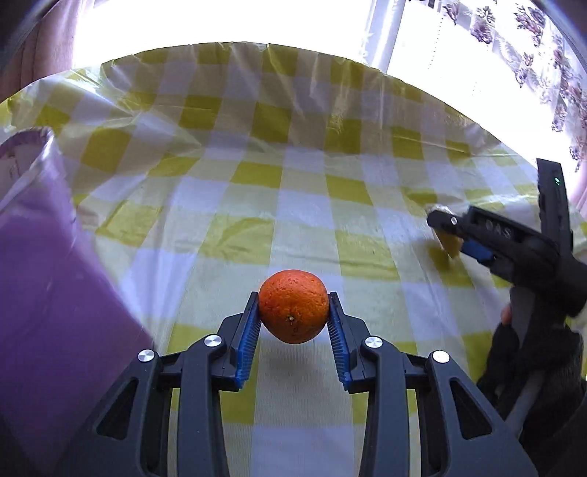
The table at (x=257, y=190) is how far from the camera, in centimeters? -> The depth is 23.9 cm.
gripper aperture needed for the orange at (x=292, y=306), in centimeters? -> About 3.4 cm across.
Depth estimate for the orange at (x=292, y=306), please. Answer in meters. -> The camera is 0.099 m from the orange at (x=292, y=306).
